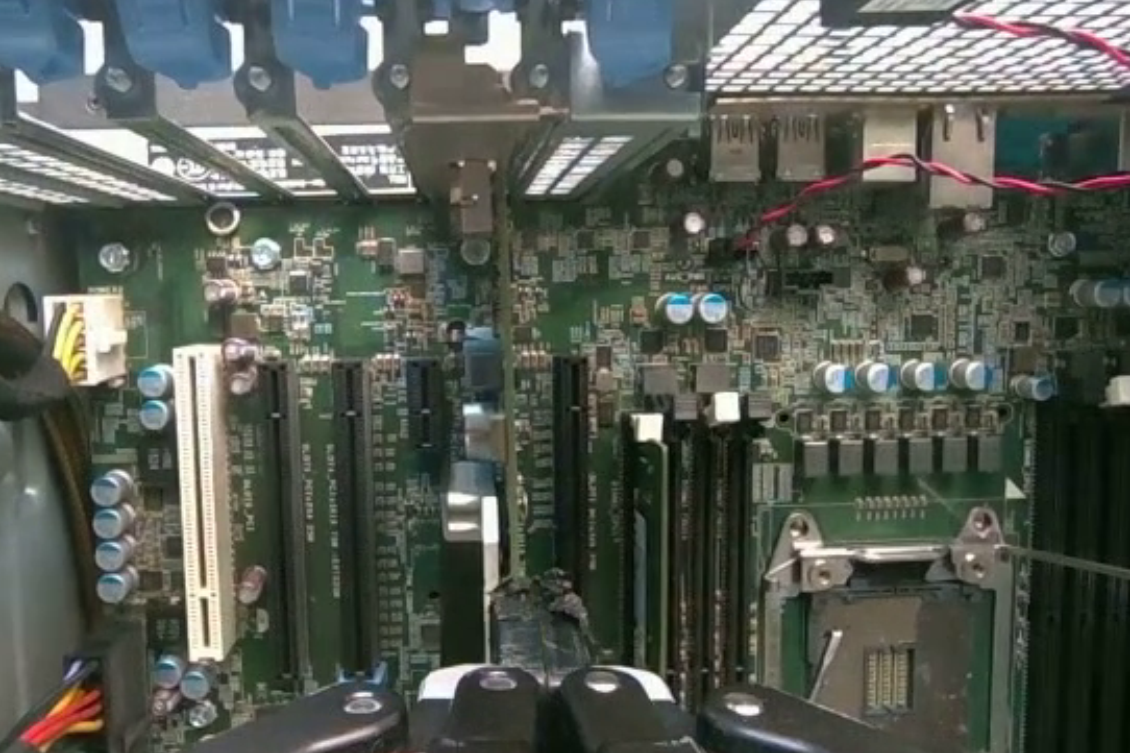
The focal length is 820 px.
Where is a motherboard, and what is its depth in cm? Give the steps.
Pixel: (689, 416)
Opposite edges: (93, 440), (1038, 463)
Size in the image = √((1038 - 93)² + (463 - 440)²) = 945 px
Actual size ≈ 27.5 cm
Depth = focal length · actual size / size in the image = 820 · 27.5 / 945 = 23.9 cm
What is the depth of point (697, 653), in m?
0.239
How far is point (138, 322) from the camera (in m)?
0.228
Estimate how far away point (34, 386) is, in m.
0.181
